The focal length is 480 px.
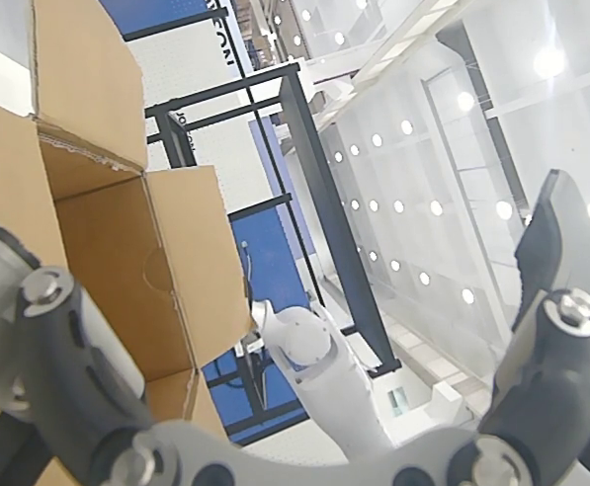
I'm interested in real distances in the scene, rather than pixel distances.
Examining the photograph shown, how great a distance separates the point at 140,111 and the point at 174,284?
194 millimetres

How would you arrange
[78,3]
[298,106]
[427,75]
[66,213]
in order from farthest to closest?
1. [427,75]
2. [298,106]
3. [66,213]
4. [78,3]

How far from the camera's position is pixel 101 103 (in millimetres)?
349

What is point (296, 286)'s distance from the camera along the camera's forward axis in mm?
3359

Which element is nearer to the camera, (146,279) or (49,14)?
(49,14)

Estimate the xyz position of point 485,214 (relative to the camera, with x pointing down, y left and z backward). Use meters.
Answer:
(-0.369, -2.605, -6.393)

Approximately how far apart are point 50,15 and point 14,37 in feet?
8.631

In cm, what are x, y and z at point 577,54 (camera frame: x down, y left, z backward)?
(-201.7, -310.1, -473.0)

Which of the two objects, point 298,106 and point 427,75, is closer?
point 298,106

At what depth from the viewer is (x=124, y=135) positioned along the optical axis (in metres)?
0.415

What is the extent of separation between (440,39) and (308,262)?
14.551ft

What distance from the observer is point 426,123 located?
6.641 metres

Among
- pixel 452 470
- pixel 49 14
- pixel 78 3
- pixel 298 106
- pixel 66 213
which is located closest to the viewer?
pixel 452 470

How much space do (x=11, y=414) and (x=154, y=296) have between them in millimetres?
465

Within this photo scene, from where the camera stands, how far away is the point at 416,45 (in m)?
6.348

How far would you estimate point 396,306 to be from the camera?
7.603 meters

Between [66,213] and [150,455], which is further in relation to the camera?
[66,213]

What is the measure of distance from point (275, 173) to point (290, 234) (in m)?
0.440

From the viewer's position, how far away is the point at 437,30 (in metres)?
6.072

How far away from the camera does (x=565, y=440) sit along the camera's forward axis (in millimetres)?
69

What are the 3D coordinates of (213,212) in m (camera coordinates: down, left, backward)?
(-0.041, 0.108, -0.643)

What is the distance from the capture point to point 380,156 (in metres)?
7.102

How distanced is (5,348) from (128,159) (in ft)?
1.241
